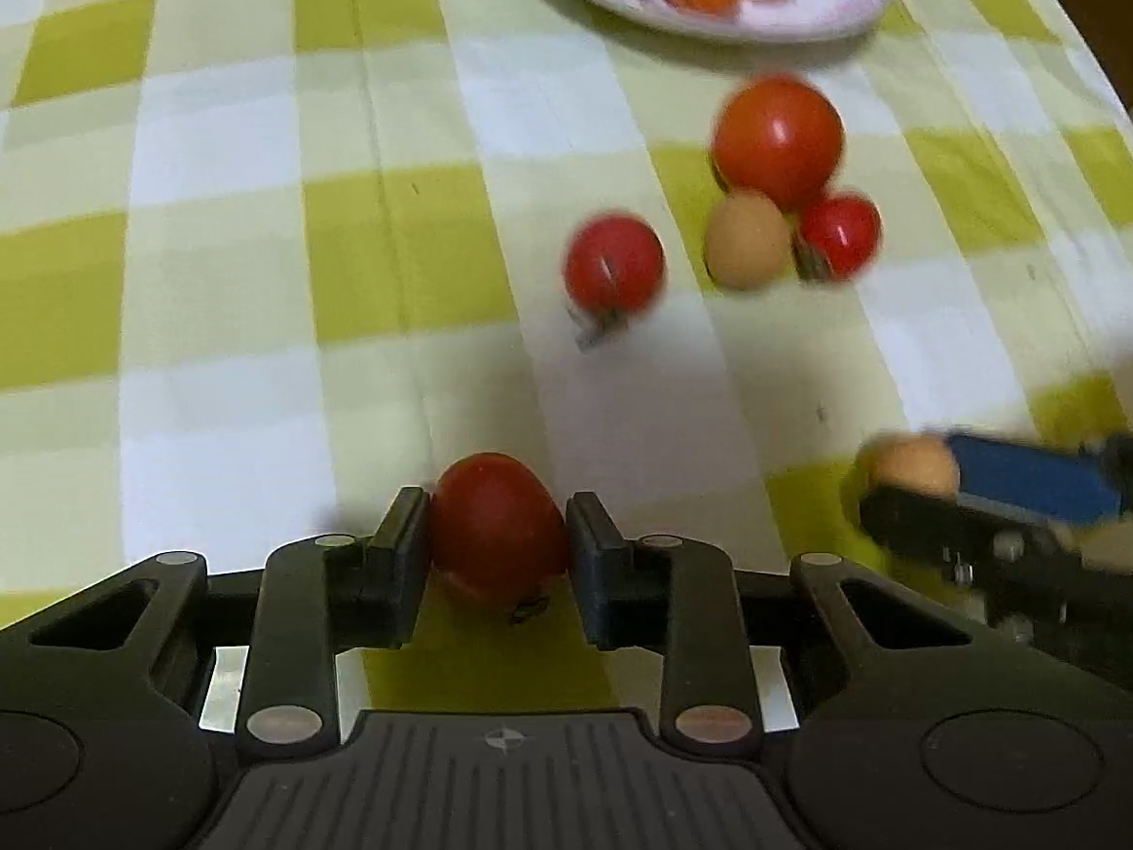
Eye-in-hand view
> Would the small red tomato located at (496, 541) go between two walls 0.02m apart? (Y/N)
N
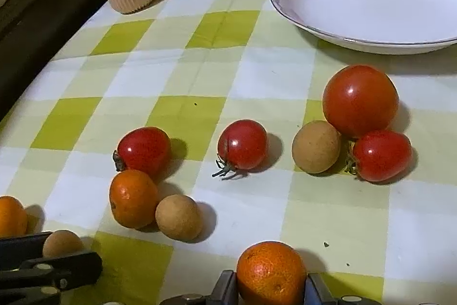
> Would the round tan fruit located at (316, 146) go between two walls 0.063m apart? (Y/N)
Y
